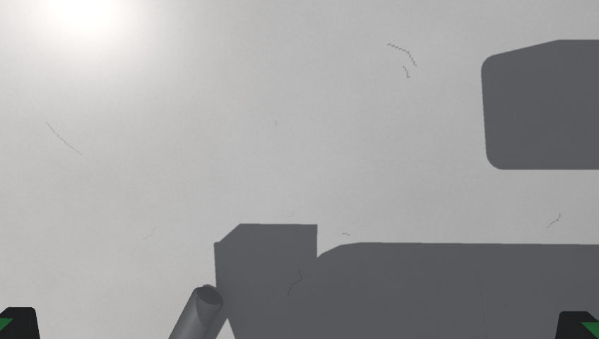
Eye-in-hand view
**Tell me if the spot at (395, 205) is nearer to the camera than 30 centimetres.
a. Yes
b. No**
a. Yes

